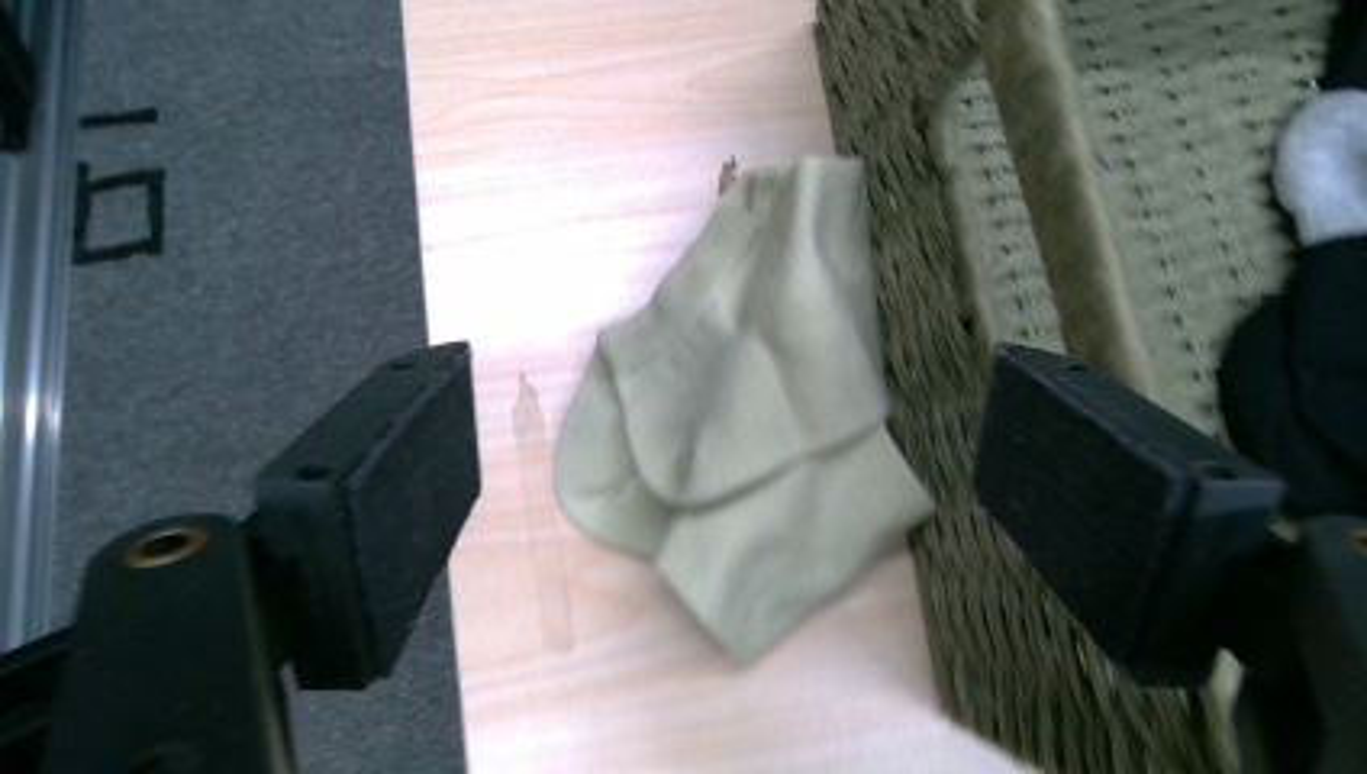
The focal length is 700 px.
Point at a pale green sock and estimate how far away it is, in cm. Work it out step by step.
Location: (749, 395)
Edges: (655, 290), (921, 520)
Apparent size = sqrt((921 - 655)^2 + (520 - 290)^2) = 352 px
Physical size ≈ 11.3 cm
Depth = focal length * physical size / apparent size = 700 * 11.3 / 352 = 22.5 cm
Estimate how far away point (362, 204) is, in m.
0.918
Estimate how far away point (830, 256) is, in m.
0.228
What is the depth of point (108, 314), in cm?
87.6
